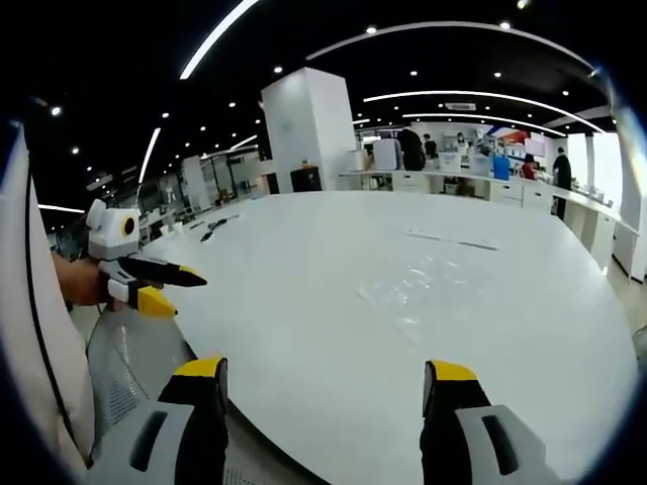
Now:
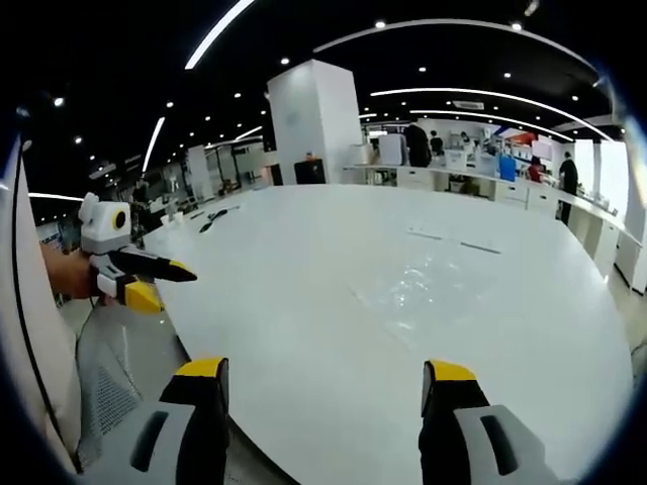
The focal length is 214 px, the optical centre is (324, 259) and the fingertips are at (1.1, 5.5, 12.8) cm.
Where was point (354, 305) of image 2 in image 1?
[356, 307]
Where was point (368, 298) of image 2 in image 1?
[372, 297]
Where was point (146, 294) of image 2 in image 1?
[159, 298]
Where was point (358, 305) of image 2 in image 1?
[361, 306]
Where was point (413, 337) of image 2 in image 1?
[418, 332]
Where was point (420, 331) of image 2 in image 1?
[424, 327]
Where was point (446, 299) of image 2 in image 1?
[446, 297]
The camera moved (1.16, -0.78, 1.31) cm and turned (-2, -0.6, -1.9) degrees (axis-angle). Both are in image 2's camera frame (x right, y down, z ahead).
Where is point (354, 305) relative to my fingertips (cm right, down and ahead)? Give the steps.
In image 1: (356, 307)
Lens distortion: small
With the camera's turn undone = (356, 307) rotated by (2, 0.6, 1.9) degrees = (357, 300)
Shift in y = 300 - 305 = -5 px, too small to triangulate
Estimated depth ≈ 33.8 cm
Right of the camera ≈ 4.8 cm
Down from the camera ≈ 7.5 cm
From the fingertips = (right, down, depth) - fingertips = (4.8, 7.5, 33.8) - (1.1, 5.5, 12.8) = (3.7, 2.0, 21.0) cm
Between the fingers? no
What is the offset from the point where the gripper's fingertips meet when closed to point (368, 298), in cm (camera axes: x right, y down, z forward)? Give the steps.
In image 1: (372, 297)
Lens distortion: small
With the camera's turn undone = (372, 297) rotated by (2, 0.6, 1.9) degrees = (373, 291)
Shift in y = 291 - 298 = -7 px, too small to triangulate
Estimated depth ≈ 34.7 cm
Right of the camera ≈ 7.3 cm
Down from the camera ≈ 6.5 cm
From the fingertips = (right, down, depth) - fingertips = (7.3, 6.5, 34.7) - (1.1, 5.5, 12.8) = (6.2, 1.0, 21.9) cm
Between the fingers? no
